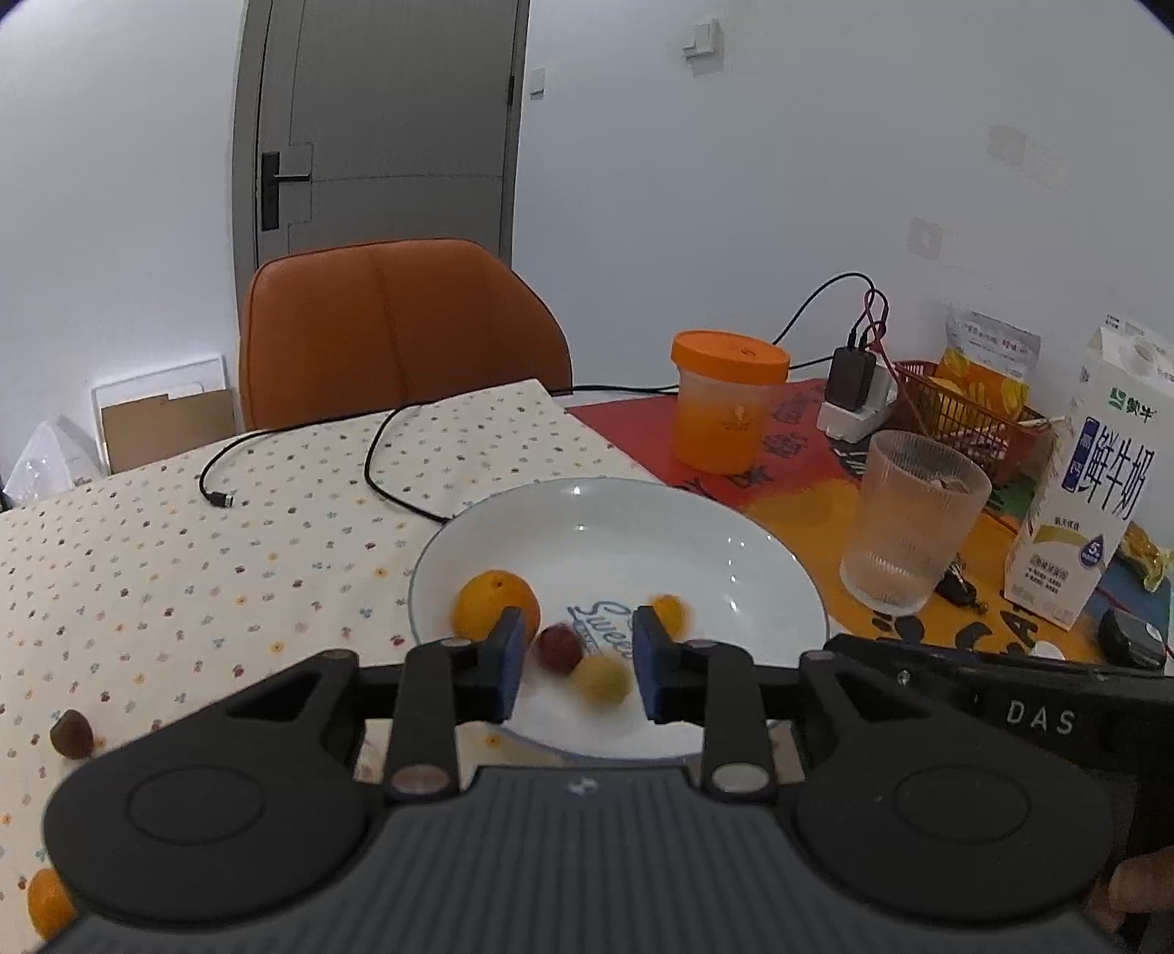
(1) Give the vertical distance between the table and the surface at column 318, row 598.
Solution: 0.0 centimetres
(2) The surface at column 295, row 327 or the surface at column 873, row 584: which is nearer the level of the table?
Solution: the surface at column 873, row 584
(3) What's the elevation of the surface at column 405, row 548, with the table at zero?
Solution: 0.0 centimetres
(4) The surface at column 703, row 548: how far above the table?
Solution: 2.2 centimetres
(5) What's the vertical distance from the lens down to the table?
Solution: 20.6 centimetres
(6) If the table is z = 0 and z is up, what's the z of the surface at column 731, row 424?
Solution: 4.5 centimetres
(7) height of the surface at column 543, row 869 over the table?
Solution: 15.1 centimetres
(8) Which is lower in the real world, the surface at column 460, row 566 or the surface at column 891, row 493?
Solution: the surface at column 460, row 566
